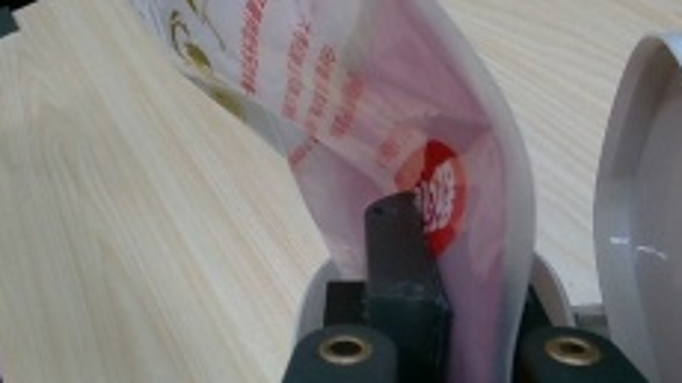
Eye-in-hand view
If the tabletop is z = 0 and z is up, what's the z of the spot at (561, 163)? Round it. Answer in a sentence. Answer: Its height is 0 centimetres.
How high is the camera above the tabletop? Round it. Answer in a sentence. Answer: The camera is at 26 centimetres.
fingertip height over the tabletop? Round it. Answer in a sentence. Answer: The tips are 16 centimetres up.
